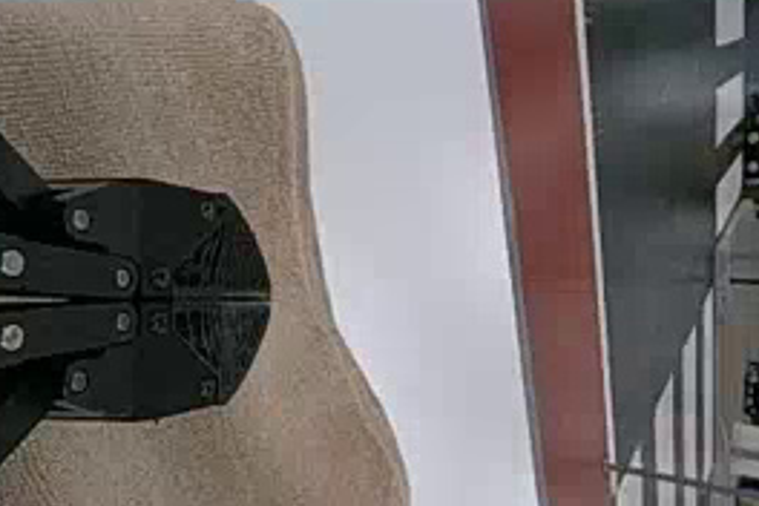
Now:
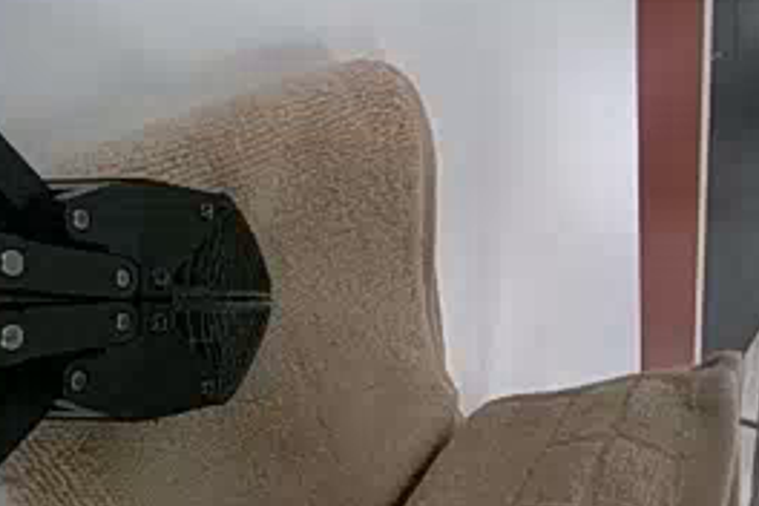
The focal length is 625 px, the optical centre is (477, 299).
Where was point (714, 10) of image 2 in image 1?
[590, 93]
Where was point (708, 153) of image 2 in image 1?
[599, 222]
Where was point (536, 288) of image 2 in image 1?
[407, 332]
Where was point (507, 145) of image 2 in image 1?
[365, 196]
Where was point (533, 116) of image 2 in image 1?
[389, 170]
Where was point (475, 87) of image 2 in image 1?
[329, 143]
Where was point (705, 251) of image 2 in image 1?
[606, 314]
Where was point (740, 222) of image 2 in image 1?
[635, 285]
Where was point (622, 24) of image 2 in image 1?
[471, 91]
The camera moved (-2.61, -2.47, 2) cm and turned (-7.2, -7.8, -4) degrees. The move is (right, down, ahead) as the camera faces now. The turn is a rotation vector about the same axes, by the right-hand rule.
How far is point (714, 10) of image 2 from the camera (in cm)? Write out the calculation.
Match in image 1: (590, 93)
Lens distortion: small
With the camera's turn undone = (590, 93) rotated by (7.2, 7.8, 4) degrees = (708, 4)
Shift in x = 708 - 714 = -6 px, too small to triangulate
Estimated depth ≈ 275.5 cm
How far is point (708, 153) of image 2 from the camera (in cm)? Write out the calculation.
Match in image 1: (599, 222)
Lens distortion: small
With the camera's turn undone = (599, 222) rotated by (7.2, 7.8, 4) degrees = (703, 148)
Shift in x = 703 - 708 = -5 px, too small to triangulate
Estimated depth ≈ 304.3 cm
